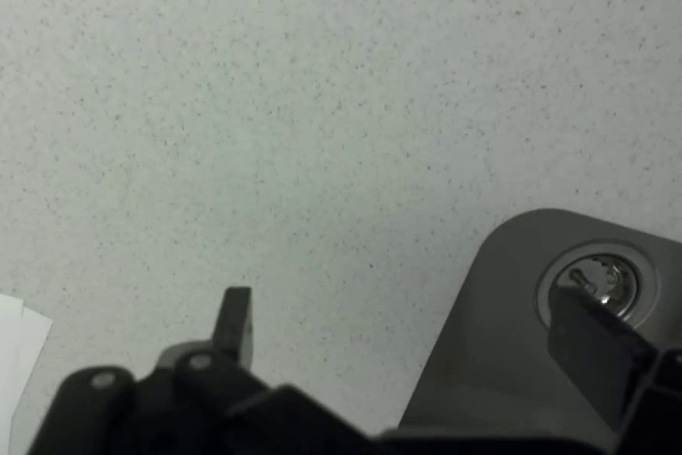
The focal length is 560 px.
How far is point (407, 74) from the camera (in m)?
0.341
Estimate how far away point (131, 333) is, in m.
0.424
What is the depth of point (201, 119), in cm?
36.0
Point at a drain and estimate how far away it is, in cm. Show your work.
Location: (604, 268)
Opposite edges: (539, 283), (658, 285)
Size in pixels = sqrt((658 - 539)^2 + (285 - 283)^2) = 119 px
Actual size: about 8.2 cm
Depth = focal length * actual size / size in pixels = 560 * 8.2 / 119 = 38.6 cm
